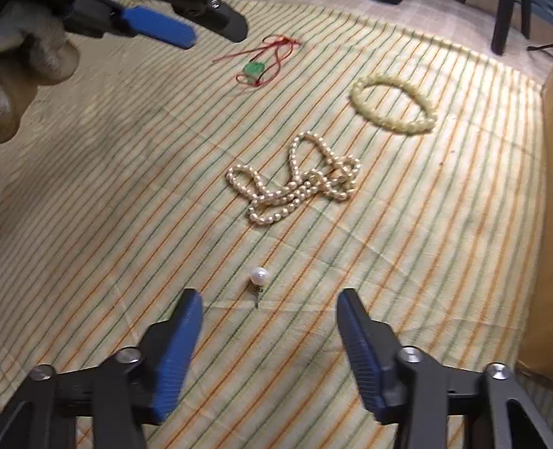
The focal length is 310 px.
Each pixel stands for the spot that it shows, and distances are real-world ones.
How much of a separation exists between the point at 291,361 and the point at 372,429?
5.0cm

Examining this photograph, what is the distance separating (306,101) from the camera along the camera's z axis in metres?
0.200

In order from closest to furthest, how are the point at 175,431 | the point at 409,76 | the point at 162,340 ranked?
the point at 162,340
the point at 175,431
the point at 409,76

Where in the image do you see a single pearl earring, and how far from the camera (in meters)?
[259,276], 0.146 meters

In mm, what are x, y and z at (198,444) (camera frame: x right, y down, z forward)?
(-36, 104, 116)

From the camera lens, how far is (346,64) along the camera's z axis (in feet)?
0.707

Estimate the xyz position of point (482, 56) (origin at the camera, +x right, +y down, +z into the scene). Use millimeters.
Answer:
(188, -150, 205)

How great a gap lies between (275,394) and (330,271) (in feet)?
0.210

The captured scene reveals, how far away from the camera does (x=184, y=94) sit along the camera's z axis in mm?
218

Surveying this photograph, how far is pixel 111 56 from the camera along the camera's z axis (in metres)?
0.264

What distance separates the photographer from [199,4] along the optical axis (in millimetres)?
118

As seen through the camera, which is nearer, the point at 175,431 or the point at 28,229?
the point at 175,431

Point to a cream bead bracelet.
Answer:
(393,109)

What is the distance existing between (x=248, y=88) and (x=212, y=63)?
0.053 m

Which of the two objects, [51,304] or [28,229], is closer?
[51,304]

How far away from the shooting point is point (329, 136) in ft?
0.604

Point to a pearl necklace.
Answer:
(296, 185)

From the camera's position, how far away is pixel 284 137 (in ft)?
0.618

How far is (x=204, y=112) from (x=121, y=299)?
5.38 inches

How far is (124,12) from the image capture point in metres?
0.134
